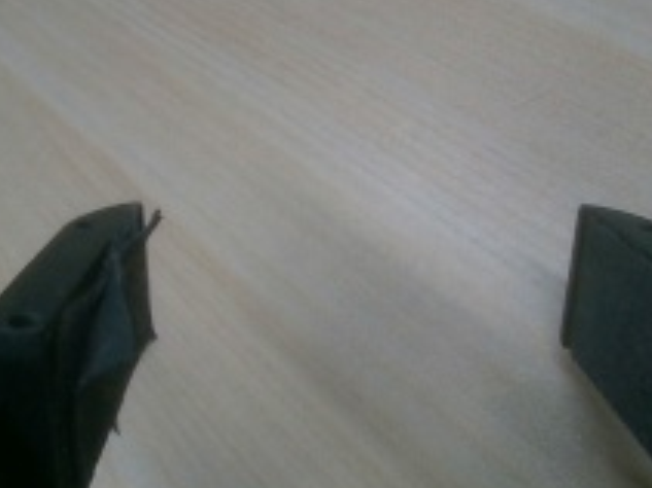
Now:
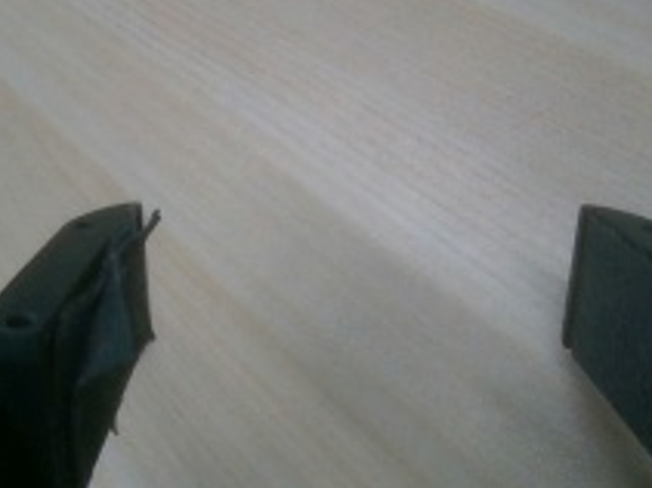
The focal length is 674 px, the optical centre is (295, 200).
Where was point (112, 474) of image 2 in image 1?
[117, 452]
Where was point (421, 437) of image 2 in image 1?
[423, 413]
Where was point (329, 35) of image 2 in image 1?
[330, 20]
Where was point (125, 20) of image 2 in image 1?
[126, 6]
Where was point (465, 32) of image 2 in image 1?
[465, 16]
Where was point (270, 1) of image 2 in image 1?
out of view
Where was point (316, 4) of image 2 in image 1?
out of view
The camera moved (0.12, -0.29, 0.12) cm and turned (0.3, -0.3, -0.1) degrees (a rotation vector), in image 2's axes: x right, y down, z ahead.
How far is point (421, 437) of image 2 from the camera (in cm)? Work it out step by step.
Same point in image 1: (423, 413)
Lens distortion: small
With the camera's turn undone = (423, 413) rotated by (-0.3, 0.3, 0.1) degrees = (427, 417)
Shift in y = 417 - 437 = -20 px
Pixels from centre = 417 - 200 = 217 px
Depth = (focal length · move down - pixels from centre · move ahead) / shift = (674 · (-0.29) - 217 · 0.12) / (-20) = (-195.46 - 26.04) / (-20) = -221.5 / (-20) = 11.1 cm
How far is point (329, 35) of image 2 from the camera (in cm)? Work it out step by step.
Same point in image 1: (330, 20)
Lens distortion: small
With the camera's turn undone = (330, 20) rotated by (-0.3, 0.3, 0.1) degrees = (334, 24)
Shift in y = 24 - 35 = -11 px
Pixels from centre = 24 - 200 = -176 px
Depth = (focal length · move down - pixels from centre · move ahead) / shift = (674 · (-0.29) - (-176) · 0.12) / (-11) = (-195.46 - (-21.12)) / (-11) = -174.34 / (-11) = 15.8 cm
